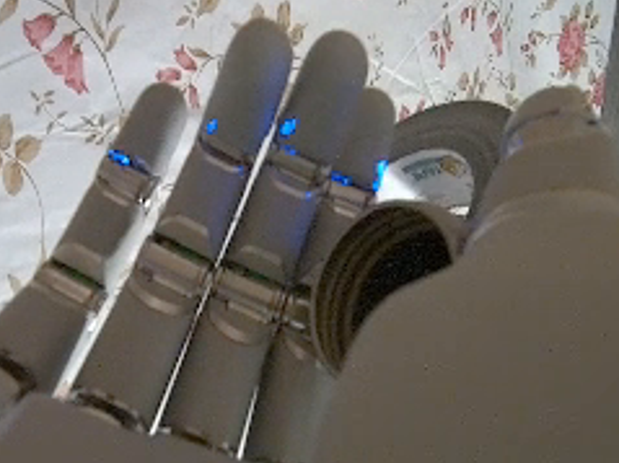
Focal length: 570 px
in the picture how much farther away pixel x=568, y=76 is than pixel x=50, y=138
[A] 552mm
[B] 321mm
A
Estimate the camera's range to pixel x=102, y=104.
[A] 203mm
[B] 444mm
[C] 92mm
[D] 975mm
B
Is pixel x=6, y=213 farther from the camera than pixel x=382, y=34, or is it the other way around?
[A] pixel x=6, y=213
[B] pixel x=382, y=34
B
Could you estimate how far pixel x=94, y=151 is from the camera?
[A] 966mm
[B] 205mm
[C] 445mm
[D] 2097mm
C
In three-dimensional space, how far apart are pixel x=382, y=34 and pixel x=94, y=151?
[A] 772mm
[B] 348mm
[C] 519mm
[D] 1148mm
B
Taking 1100mm as the threshold, is pixel x=615, y=27 beyond it from the camera?
[A] No
[B] Yes
B
Not the pixel distance, the real one: how far is pixel x=102, y=104 from pixel x=568, y=76?
[A] 390mm
[B] 1491mm
[C] 762mm
[D] 199mm
C
